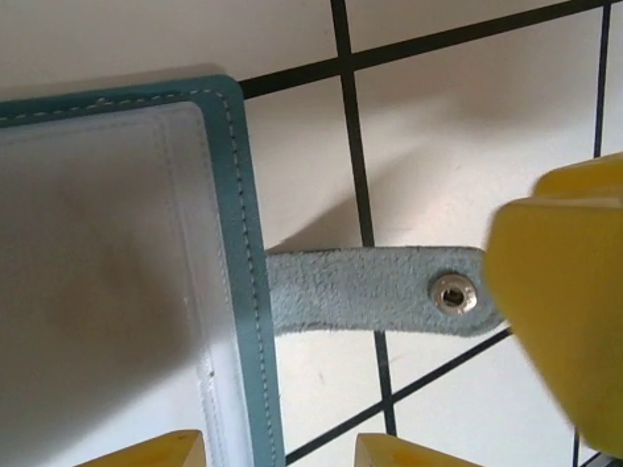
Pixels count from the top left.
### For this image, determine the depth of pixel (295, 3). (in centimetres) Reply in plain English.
Measured from the camera, pixel (295, 3) is 11cm away.

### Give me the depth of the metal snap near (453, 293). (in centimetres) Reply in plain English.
The camera sees the metal snap near (453, 293) at a depth of 11cm.

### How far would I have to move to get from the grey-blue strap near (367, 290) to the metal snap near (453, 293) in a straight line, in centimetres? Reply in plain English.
The metal snap near (453, 293) lies at a distance from the grey-blue strap near (367, 290) of about 2cm.

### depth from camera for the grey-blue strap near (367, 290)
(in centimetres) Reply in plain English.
In camera coordinates, the grey-blue strap near (367, 290) has a depth of 12cm.

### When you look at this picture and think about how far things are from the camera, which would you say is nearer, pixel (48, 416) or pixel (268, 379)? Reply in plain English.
Looking at pixel (48, 416) and pixel (268, 379), what sits nearer the lens is pixel (48, 416).

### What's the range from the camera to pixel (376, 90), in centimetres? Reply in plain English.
Looking through the camera, pixel (376, 90) is about 13cm away.

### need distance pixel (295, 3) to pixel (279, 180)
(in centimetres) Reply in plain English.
The straight-line distance between pixel (295, 3) and pixel (279, 180) is 4cm.

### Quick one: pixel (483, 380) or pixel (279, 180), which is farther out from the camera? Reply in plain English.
Of the two, pixel (279, 180) and pixel (483, 380), the farther is pixel (483, 380).

